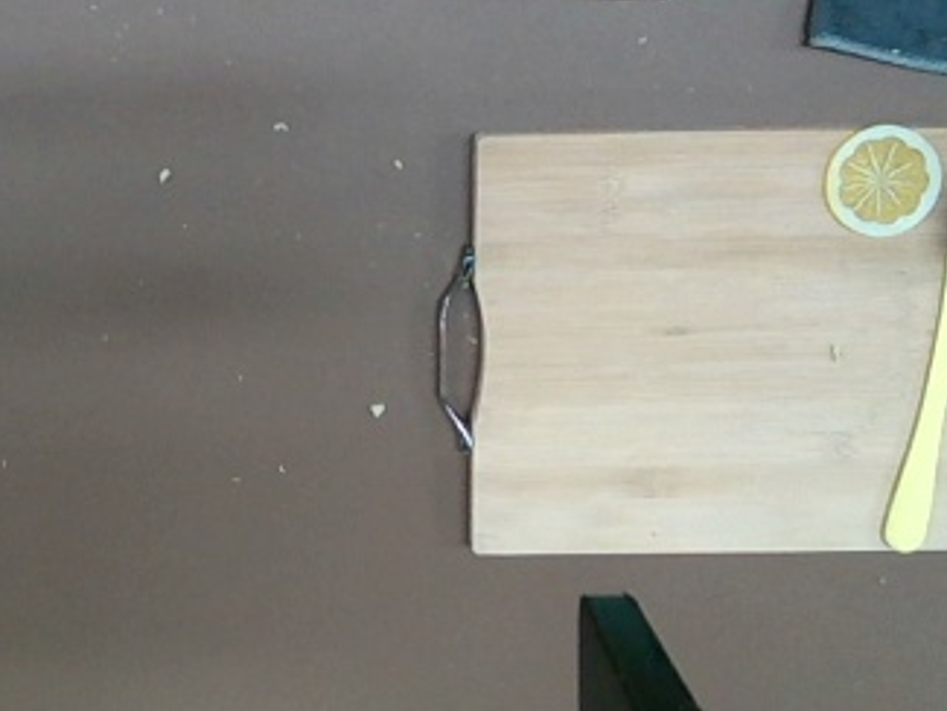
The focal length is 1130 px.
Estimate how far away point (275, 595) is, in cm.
64.7
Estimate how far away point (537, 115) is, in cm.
58.1
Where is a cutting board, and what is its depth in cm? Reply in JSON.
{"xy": [703, 374], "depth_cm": 59.8}
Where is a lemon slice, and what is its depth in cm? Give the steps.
Location: (884, 173)
Edge pixels: (826, 182), (939, 182)
Size in the image = 939 − 826 = 113 px
Physical size ≈ 5.8 cm
Distance from the camera = focal length × physical size / size in the image = 1130 × 5.8 / 113 = 58.0 cm
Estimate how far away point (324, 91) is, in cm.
58.1
